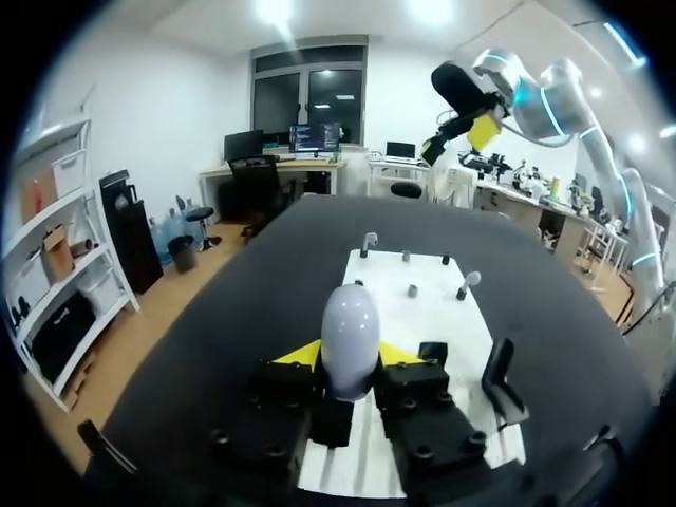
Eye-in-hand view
From where the camera stands, is the spot at (397,168) or the case seen at (349,335) closer?
=> the case seen at (349,335)
Tell me how far into the scene the spot at (365,170) sits, measured from the camera.
=> 8.1 ft
Report the depth value at the spot at (409,171).
=> 6.9 ft
How much distance separates the camera from the spot at (318,445)?
=> 0.3 ft
Report the point-to-point distance between the spot at (318,445) and the case seen at (349,335).
=> 0.3 ft
Please tell me the depth of the spot at (332,220) as seen from the camera.
=> 1.5 ft
